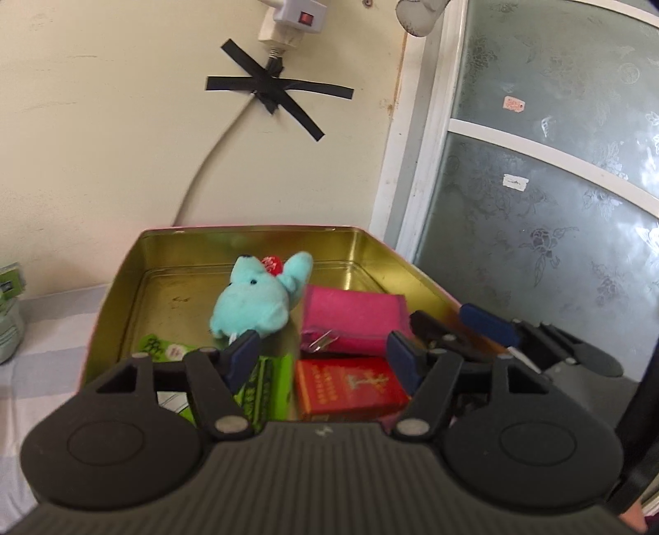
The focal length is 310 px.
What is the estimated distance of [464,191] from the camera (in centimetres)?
43.7

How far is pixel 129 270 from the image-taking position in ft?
0.885

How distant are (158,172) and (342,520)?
378 mm

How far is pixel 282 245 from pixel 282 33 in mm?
276

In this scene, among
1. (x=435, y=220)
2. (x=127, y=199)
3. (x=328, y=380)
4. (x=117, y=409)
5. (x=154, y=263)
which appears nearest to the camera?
(x=117, y=409)

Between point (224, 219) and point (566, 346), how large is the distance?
15.98 inches

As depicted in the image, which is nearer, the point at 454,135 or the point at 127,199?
the point at 127,199

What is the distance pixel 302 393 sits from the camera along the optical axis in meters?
0.209

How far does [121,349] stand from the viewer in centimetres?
21.8

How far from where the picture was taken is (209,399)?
0.228 feet

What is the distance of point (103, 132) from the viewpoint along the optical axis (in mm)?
255

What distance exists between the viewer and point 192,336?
27.6 centimetres

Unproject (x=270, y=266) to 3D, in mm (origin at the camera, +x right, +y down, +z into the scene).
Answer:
(-53, 1, 316)

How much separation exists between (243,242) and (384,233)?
28.3 centimetres

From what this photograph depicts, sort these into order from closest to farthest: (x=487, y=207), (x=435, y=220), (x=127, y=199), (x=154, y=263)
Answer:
(x=127, y=199) < (x=154, y=263) < (x=487, y=207) < (x=435, y=220)

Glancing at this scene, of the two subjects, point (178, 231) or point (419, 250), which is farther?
point (419, 250)

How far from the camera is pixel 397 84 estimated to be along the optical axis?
0.469 m

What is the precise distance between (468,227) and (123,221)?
1.605ft

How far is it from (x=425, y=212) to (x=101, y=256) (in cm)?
49.1

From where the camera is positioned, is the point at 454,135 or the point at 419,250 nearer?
the point at 454,135

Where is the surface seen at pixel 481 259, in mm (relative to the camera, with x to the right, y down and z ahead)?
(248, -9, 432)

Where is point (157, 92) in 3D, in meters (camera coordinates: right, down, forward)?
(-0.187, -0.197, 0.273)

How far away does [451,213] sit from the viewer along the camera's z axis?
1.525ft
